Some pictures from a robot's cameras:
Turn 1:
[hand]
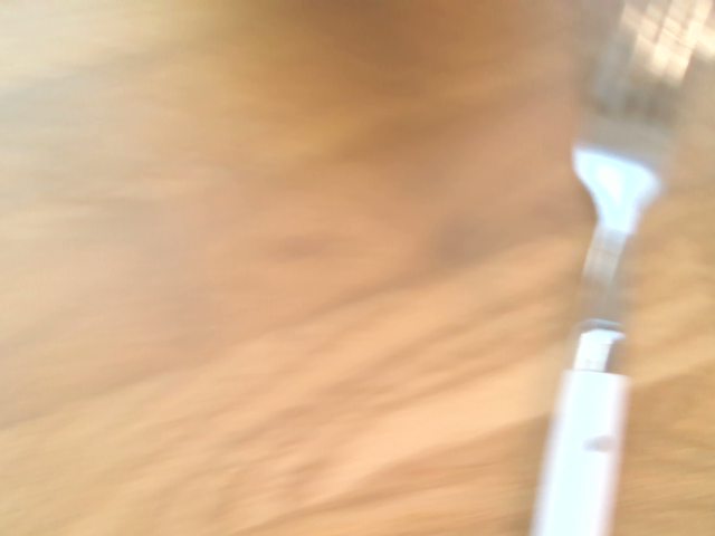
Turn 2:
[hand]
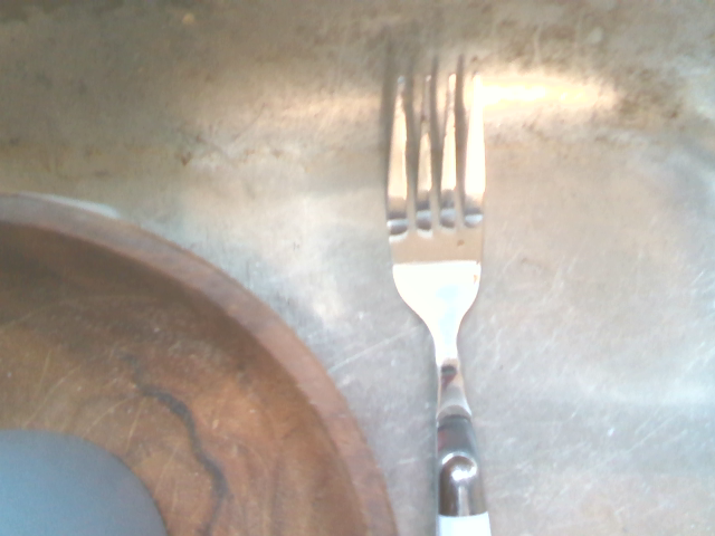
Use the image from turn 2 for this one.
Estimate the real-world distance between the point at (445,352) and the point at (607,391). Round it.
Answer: roughly 0.05 metres
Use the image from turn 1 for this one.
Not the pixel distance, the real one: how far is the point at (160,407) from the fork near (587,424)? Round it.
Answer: It's about 0.12 metres.
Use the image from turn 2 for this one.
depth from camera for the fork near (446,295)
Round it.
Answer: Around 0.19 metres.
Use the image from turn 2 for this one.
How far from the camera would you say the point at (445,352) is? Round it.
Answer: 0.19 metres.
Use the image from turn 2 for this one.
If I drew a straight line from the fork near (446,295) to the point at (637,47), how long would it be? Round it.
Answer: 0.08 metres or so.
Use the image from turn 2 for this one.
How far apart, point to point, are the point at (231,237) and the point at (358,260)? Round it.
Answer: My estimate is 0.04 metres.
